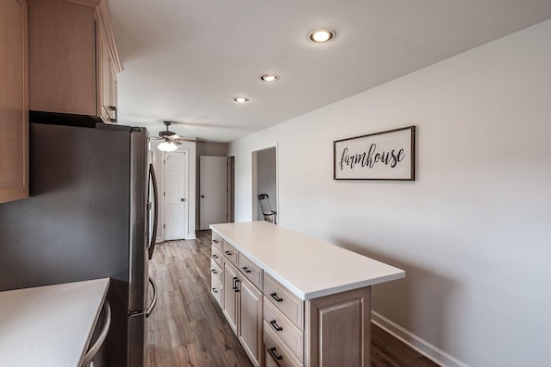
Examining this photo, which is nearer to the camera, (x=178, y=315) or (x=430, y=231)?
(x=430, y=231)

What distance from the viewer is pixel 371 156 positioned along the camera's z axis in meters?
2.48

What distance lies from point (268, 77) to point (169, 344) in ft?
8.02

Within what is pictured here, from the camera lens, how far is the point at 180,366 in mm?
1939

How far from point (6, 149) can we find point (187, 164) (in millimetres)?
4756

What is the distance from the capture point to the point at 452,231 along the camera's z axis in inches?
75.4

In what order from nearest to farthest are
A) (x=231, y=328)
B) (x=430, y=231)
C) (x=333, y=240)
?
1. (x=430, y=231)
2. (x=231, y=328)
3. (x=333, y=240)

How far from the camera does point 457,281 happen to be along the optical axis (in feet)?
6.18

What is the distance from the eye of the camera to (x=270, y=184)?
6.86 metres

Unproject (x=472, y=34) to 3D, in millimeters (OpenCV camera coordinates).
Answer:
(1204, -910, 1611)

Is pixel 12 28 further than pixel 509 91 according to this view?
No

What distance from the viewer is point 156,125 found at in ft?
14.0

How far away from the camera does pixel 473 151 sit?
5.91 feet

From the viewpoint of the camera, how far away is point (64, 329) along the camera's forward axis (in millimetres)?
900

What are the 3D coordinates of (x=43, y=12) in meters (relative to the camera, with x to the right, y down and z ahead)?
(-1.09, -0.80, 1.17)

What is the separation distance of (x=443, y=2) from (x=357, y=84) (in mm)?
1135

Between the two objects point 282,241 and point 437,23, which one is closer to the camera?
point 437,23

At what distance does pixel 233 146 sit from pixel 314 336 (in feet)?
18.2

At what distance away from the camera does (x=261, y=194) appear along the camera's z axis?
6401 millimetres

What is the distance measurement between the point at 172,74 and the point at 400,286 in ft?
8.77

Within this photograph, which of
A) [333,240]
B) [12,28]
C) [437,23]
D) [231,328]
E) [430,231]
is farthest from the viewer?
[333,240]

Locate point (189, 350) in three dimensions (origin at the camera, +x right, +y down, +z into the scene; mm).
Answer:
(-710, 1371, 2116)

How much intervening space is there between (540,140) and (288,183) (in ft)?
9.17
